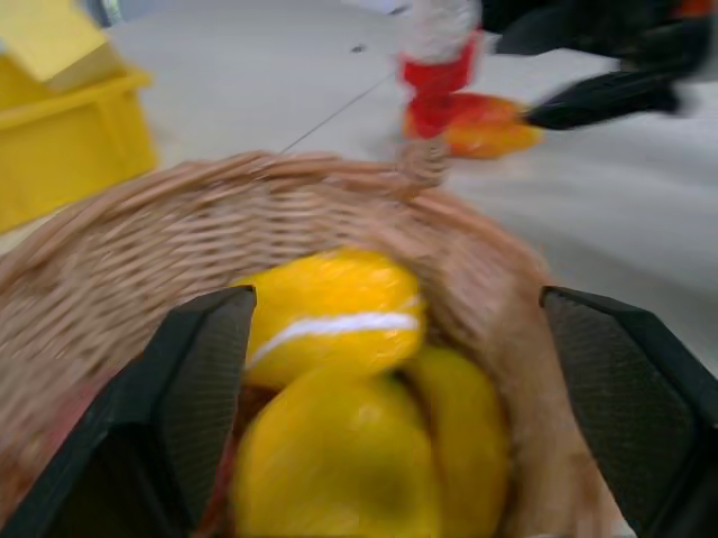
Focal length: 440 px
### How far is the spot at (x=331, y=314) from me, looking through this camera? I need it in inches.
7.3 in

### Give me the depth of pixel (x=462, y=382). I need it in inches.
6.9 in

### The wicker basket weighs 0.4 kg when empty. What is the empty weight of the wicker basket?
The wicker basket weighs 0.4 kg when empty.

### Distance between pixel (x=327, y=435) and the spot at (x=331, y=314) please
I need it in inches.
2.1 in

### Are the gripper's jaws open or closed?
The gripper's jaws are open.

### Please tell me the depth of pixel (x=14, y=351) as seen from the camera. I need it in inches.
6.3 in

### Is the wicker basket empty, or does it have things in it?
It has things in it.

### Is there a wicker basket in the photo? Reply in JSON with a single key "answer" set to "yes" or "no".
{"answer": "yes"}

